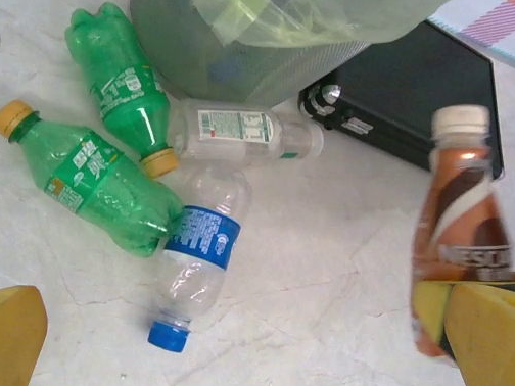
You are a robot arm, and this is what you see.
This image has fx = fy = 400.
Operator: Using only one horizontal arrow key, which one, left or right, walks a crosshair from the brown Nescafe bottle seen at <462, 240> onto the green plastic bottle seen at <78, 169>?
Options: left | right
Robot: left
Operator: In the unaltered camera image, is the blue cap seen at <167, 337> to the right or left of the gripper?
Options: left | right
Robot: left
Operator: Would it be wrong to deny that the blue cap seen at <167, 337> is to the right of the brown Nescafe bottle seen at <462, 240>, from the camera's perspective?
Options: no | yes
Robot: no
